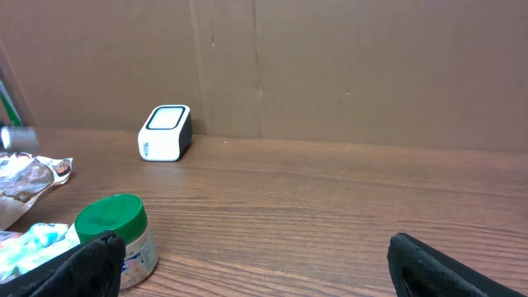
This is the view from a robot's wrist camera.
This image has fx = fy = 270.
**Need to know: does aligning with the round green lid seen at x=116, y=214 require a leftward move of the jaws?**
Yes

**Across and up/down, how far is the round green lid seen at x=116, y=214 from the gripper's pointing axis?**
6.0 in to the left, then 4.2 in down.

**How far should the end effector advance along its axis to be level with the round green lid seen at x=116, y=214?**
Approximately 5.9 in.

